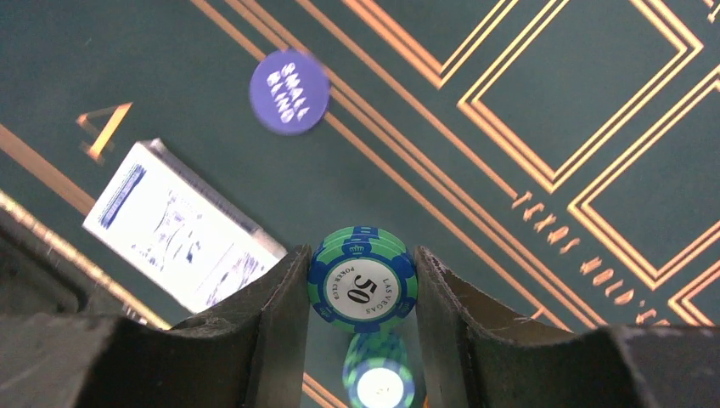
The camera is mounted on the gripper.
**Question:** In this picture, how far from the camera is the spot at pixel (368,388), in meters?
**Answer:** 0.206

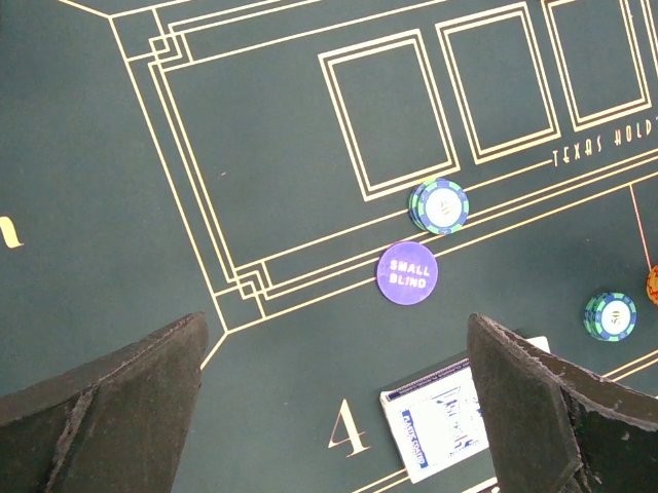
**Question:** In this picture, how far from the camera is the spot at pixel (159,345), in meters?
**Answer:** 0.114

